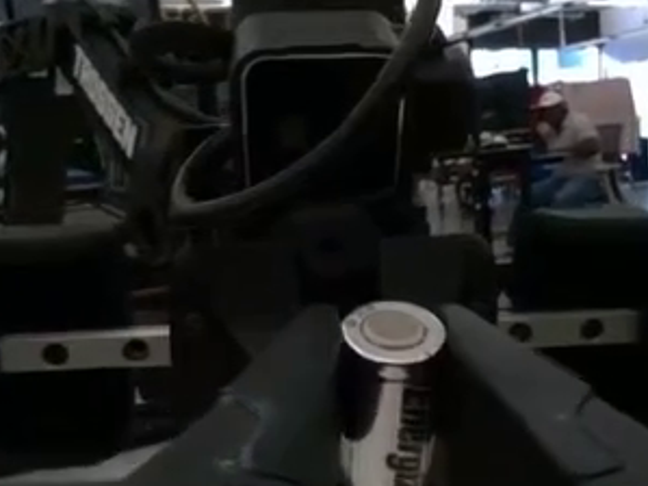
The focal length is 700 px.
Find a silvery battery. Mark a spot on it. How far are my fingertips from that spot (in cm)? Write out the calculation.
Where the fingertips would meet: pixel (383, 337), depth: about 10.9 cm
Silvery battery: pixel (393, 330), depth: about 9.8 cm
Forward = object depth - fingertip depth = 9.8 - 10.9 = -1.1 cm
Right of the fingertips: about 0.0 cm
Down from the fingertips: about -0.3 cm
Distance = sqrt(forward^2 + right^2 + down^2) = sqrt((-1.1)^2 + 0.0^2 + (-0.3)^2) = 1.1 cm
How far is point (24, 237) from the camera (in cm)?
17.7
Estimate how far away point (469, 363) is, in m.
0.088
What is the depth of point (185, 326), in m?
0.170
